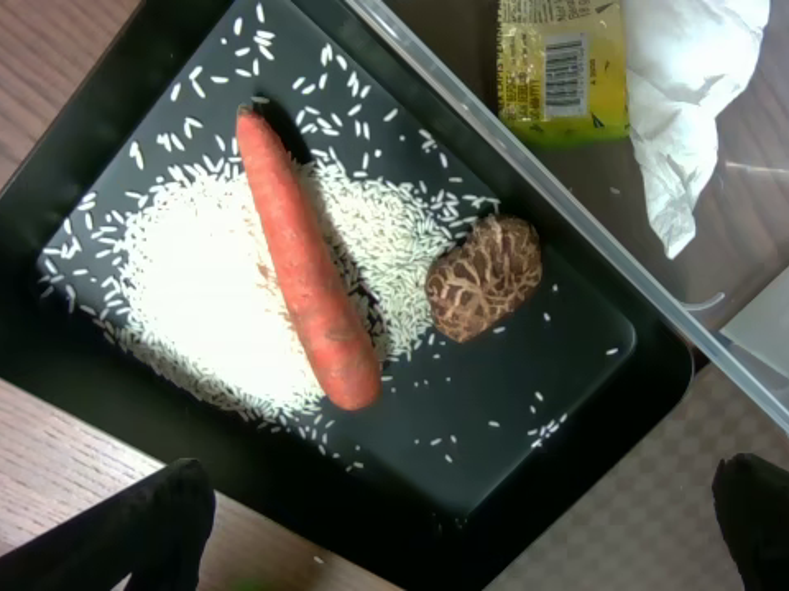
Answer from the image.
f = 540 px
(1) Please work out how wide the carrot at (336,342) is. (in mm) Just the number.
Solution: 23
